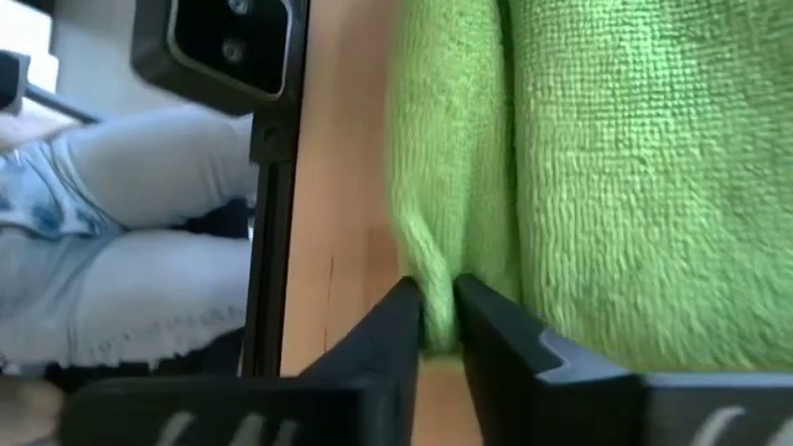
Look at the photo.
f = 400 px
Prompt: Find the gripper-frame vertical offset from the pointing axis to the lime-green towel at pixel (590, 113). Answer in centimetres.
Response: For the arm to point straight at the lime-green towel at pixel (590, 113), its up/down shift in the gripper's frame is 5 centimeters up.

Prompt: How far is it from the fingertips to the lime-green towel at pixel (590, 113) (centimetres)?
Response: Measured from the fingertips, the lime-green towel at pixel (590, 113) is 6 centimeters away.

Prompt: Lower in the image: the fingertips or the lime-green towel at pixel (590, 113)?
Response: The fingertips are lower in the image.

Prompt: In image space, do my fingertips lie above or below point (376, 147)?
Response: In the photo, the fingertips are below point (376, 147).

